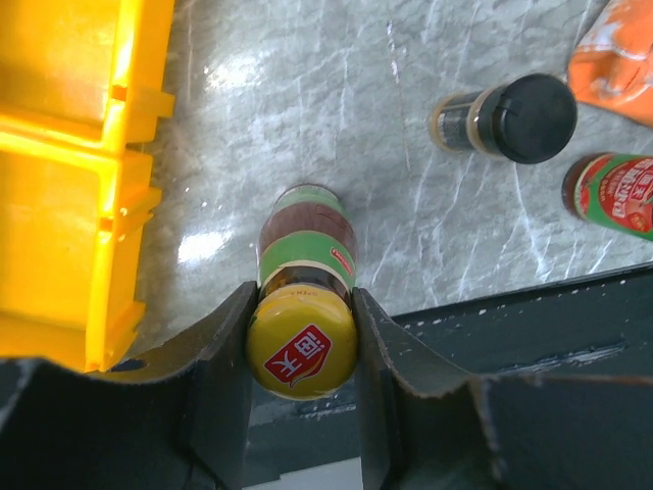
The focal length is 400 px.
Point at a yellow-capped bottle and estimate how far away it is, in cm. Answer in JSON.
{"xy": [302, 331], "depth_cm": 11.4}
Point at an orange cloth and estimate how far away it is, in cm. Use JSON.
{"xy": [610, 65], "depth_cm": 25.1}
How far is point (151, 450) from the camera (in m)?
0.058
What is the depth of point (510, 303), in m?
0.329
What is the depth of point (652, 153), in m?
0.302
